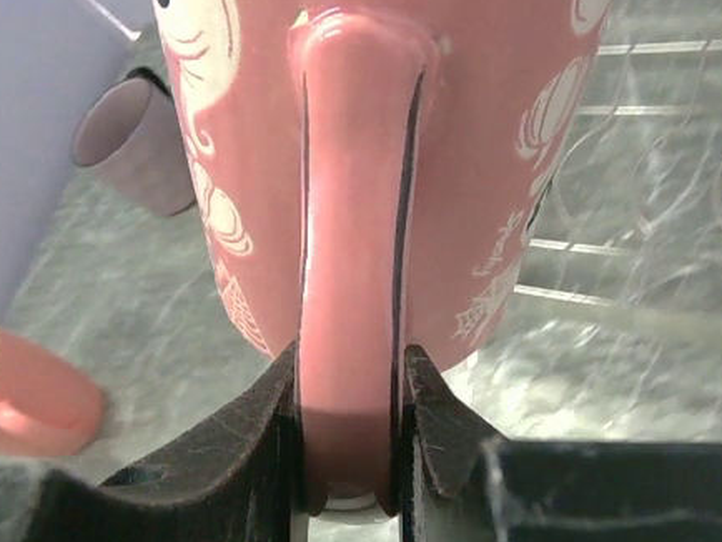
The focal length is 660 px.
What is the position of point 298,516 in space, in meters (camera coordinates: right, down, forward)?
(-0.011, 0.044, 0.118)

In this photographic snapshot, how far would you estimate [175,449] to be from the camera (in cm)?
8.9

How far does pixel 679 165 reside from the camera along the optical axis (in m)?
0.35

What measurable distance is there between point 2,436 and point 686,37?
0.51 metres

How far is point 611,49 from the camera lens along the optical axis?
415 millimetres

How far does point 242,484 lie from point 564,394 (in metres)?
0.28

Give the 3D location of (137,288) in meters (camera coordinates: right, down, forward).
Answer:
(-0.189, 0.015, 0.560)

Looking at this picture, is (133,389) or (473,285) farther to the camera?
(133,389)

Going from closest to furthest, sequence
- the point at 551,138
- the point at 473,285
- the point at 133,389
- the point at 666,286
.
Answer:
the point at 551,138 → the point at 473,285 → the point at 666,286 → the point at 133,389

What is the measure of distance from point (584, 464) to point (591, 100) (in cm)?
41.1

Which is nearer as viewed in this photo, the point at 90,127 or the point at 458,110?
the point at 458,110

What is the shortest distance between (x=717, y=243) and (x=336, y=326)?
0.29 m

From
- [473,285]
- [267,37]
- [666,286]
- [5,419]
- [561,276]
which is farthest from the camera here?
[5,419]

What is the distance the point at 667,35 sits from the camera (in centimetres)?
39.6

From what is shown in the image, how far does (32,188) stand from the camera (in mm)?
719

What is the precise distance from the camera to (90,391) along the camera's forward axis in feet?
1.64

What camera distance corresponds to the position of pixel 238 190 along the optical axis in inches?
4.74

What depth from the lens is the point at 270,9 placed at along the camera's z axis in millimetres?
90

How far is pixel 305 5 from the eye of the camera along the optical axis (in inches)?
3.46

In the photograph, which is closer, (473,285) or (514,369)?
(473,285)

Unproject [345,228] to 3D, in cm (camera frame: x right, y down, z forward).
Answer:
(-0.2, -0.6, 9.5)

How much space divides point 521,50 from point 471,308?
6.9cm

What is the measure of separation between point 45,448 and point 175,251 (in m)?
0.18
